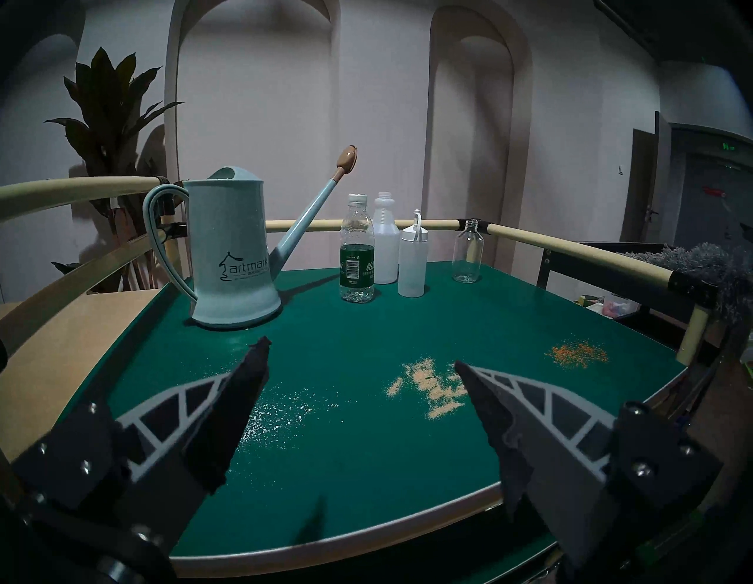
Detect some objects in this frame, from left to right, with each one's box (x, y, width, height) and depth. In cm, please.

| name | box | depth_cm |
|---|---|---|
| light blue watering can | [142, 146, 215, 182] | 38.7 |
| clear glass bottle | [340, 194, 35, 109] | 48.1 |
| plastic bottle green label | [340, 244, 34, 44] | 48.4 |
| white squeeze bottle | [373, 192, 28, 92] | 58.2 |
| beige powder pile | [387, 358, 80, 61] | 29.3 |
| white plastic bottle | [398, 209, 30, 89] | 52.0 |
| clear glass bottle | [452, 219, 32, 64] | 62.1 |
| orange powder pile | [546, 341, 63, 28] | 36.3 |

